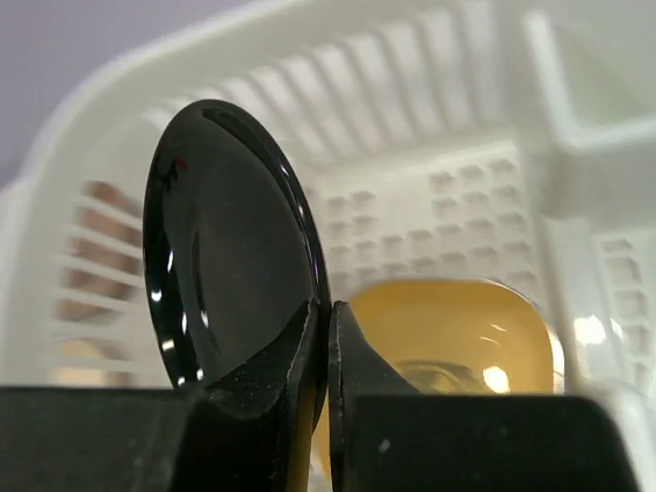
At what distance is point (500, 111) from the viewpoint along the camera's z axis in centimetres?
29.3

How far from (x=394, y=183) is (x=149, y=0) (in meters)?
0.31

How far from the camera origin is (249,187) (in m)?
0.18

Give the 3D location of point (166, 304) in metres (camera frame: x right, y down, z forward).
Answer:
(-0.084, 0.031, 0.237)

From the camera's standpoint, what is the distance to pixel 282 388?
79mm

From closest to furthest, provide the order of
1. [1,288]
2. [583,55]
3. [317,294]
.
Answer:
[317,294] → [583,55] → [1,288]

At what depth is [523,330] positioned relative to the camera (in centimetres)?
26.5

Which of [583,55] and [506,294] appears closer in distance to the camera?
[583,55]

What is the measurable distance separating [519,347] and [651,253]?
9.1 cm

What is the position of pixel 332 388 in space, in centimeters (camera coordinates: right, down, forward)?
(0.1, 2.6, 8.3)

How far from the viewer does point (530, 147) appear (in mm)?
274

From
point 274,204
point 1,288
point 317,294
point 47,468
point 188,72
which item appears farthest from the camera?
point 1,288

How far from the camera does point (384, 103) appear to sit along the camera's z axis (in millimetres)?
286

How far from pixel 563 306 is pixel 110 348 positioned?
0.32 meters

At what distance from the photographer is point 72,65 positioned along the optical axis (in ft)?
1.60

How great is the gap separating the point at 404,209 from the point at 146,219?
186 millimetres

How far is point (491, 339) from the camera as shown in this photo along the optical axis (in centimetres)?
27.1

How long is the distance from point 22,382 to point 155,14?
36.5 centimetres

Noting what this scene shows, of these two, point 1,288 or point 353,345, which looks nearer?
point 353,345

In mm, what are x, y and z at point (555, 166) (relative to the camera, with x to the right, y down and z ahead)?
(113, -40, 222)

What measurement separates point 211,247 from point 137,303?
0.20 meters

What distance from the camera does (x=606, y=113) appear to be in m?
0.23

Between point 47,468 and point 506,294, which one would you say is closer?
point 47,468
